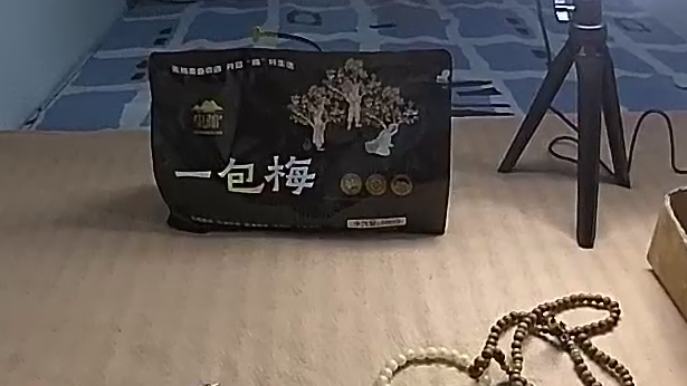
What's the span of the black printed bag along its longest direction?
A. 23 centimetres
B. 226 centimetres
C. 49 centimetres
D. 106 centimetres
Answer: A
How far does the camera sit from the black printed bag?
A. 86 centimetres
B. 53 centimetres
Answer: B
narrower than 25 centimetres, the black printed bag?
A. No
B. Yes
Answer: B
